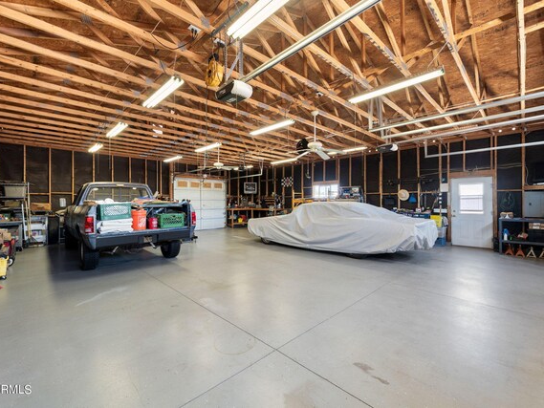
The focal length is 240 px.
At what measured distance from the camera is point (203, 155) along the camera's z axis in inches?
411

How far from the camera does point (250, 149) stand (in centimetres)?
934

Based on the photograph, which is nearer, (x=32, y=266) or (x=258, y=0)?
(x=258, y=0)

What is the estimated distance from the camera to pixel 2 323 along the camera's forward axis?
236 centimetres

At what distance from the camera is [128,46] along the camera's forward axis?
143 inches

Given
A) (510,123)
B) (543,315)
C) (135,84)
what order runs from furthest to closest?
1. (510,123)
2. (135,84)
3. (543,315)

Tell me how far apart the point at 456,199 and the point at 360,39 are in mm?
6550

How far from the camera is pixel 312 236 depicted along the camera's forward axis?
6089mm

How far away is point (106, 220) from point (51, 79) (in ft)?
9.39

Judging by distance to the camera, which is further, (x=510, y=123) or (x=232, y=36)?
(x=510, y=123)

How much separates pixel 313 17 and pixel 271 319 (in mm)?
4193

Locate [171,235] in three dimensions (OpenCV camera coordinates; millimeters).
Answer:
(-1869, 589, 4422)

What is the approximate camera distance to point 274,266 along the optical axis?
4.68 m

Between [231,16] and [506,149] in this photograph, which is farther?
[506,149]

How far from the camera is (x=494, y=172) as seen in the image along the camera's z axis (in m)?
7.18

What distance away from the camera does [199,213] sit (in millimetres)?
11722

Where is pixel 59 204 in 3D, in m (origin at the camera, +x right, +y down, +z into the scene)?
(-7.81, 0.00, 8.69)

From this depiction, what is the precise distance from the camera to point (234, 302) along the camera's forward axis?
292 cm

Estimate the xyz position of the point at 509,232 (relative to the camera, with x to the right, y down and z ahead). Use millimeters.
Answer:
(6605, 803, 6769)

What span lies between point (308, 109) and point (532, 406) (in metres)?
5.15

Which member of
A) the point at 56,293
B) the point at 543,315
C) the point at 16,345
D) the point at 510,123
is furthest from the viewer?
the point at 510,123

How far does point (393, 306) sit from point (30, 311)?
4158mm

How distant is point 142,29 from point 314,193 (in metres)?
9.53
